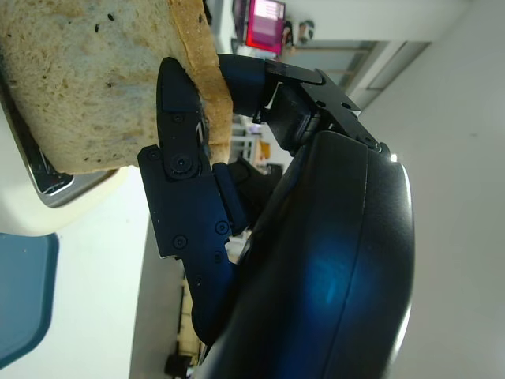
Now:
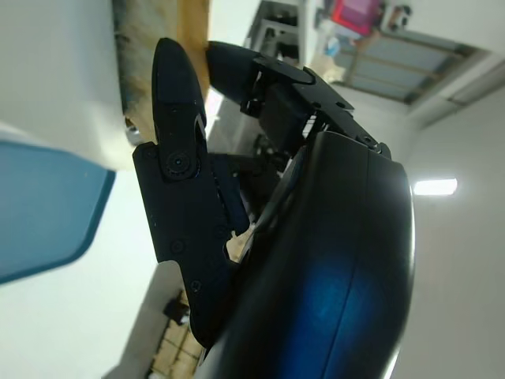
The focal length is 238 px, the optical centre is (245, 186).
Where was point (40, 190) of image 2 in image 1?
out of view
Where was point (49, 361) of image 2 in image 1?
out of view
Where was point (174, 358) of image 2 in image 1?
out of view
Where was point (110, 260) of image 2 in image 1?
[77, 331]
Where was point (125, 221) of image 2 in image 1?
[83, 285]
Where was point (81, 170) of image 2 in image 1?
[20, 244]
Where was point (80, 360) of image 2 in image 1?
out of view
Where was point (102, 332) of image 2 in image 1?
out of view
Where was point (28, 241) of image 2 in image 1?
out of view
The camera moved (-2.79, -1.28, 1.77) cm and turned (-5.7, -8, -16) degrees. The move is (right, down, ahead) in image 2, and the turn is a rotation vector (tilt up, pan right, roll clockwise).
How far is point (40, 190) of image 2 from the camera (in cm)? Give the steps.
Match in image 1: out of view, so can't triangulate
Estimated depth ≈ 27.9 cm
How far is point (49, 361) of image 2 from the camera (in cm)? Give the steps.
Match in image 1: out of view, so can't triangulate
Estimated depth ≈ 40.1 cm
